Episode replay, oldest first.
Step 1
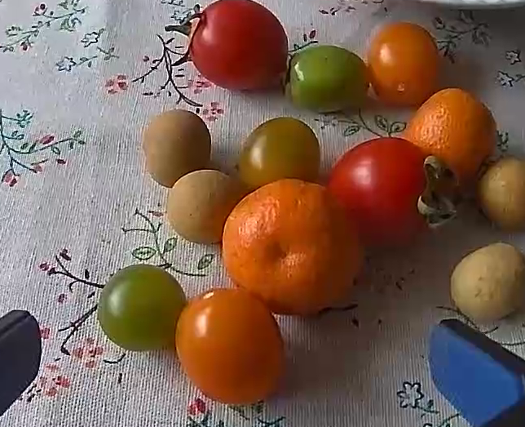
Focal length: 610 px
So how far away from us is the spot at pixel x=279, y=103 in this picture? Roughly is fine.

25 cm

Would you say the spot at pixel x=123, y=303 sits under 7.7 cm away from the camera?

nope

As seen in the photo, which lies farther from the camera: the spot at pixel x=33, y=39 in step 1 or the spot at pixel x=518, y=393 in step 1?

the spot at pixel x=33, y=39 in step 1

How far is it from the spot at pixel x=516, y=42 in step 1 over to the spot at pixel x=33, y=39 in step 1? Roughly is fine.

24 cm

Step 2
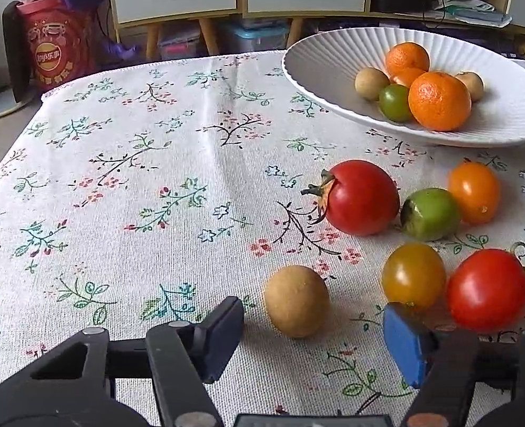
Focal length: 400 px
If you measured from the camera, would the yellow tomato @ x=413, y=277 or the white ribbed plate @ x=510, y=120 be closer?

the yellow tomato

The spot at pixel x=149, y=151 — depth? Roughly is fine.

26 cm

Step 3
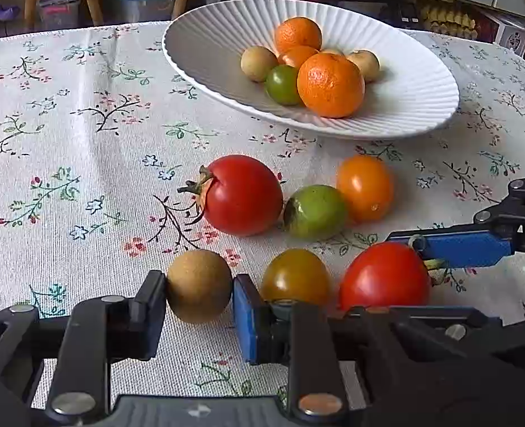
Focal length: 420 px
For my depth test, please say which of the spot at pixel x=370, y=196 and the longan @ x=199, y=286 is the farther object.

the spot at pixel x=370, y=196

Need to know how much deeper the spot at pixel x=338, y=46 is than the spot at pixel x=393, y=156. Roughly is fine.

7 cm

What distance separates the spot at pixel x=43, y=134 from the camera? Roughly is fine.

23 cm

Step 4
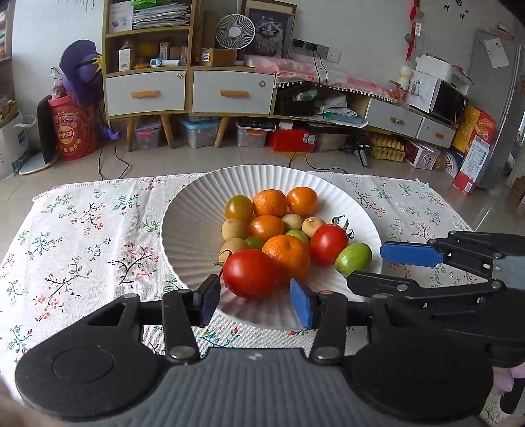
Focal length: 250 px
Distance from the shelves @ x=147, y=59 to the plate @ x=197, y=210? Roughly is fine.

102 cm

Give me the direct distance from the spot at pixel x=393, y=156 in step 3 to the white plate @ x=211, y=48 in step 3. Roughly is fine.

15 cm

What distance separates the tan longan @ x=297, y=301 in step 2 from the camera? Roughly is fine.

15 cm

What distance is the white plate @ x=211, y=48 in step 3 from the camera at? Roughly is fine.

29 cm

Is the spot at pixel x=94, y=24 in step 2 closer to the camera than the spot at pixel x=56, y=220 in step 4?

nope

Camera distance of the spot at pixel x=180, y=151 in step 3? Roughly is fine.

24 cm

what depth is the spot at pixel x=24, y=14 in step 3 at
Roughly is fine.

95 cm

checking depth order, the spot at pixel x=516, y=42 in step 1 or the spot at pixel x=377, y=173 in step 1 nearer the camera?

the spot at pixel x=377, y=173 in step 1

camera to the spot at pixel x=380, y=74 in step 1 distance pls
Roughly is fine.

24 cm

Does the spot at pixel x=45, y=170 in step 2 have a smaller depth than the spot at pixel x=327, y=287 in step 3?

nope

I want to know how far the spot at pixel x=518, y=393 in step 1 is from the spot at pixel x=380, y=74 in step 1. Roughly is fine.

16 cm

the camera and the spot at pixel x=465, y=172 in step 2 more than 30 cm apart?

nope

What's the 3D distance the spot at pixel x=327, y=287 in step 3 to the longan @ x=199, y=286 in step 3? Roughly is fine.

5 cm

